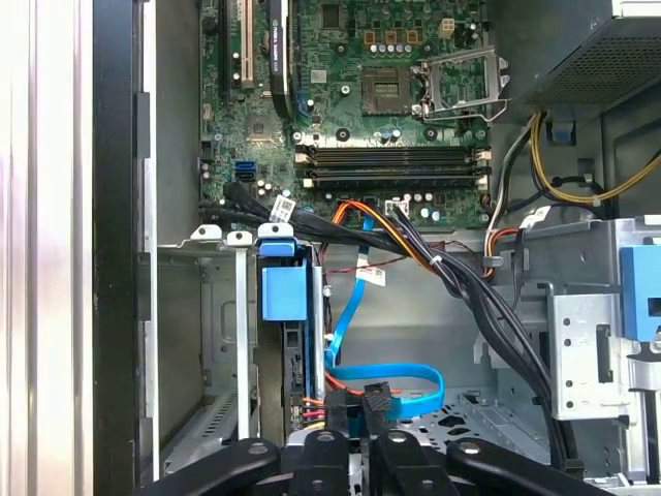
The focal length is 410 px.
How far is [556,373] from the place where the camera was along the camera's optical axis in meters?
0.199

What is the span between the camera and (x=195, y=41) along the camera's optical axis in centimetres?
33.7

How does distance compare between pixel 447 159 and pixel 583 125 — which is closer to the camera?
pixel 447 159

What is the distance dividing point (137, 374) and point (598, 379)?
21.9 cm

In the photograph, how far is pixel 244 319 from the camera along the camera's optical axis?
0.203 meters

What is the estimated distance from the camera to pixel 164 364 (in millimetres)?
245

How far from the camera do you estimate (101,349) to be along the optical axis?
7.14 inches

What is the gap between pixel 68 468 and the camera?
1.147 ft

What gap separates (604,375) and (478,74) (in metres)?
0.261

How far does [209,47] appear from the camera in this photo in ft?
1.140

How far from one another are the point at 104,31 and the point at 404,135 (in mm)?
232

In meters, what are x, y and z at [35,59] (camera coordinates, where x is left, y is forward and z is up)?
(0.264, 0.364, 0.175)

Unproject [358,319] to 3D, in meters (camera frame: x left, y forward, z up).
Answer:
(-0.026, 0.360, -0.058)

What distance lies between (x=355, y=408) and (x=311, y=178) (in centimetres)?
21.2

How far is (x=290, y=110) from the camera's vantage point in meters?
0.317

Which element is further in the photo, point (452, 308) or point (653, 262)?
point (452, 308)

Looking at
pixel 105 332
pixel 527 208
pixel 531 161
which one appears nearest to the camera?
pixel 105 332

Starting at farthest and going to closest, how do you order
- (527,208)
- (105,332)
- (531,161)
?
(527,208) → (531,161) → (105,332)

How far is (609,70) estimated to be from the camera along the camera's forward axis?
269mm

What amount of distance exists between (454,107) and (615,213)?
161 millimetres

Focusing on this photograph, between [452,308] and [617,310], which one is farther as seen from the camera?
[452,308]

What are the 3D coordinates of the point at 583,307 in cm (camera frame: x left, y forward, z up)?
(-12.5, 19.9, -2.6)

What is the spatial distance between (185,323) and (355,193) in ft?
0.551
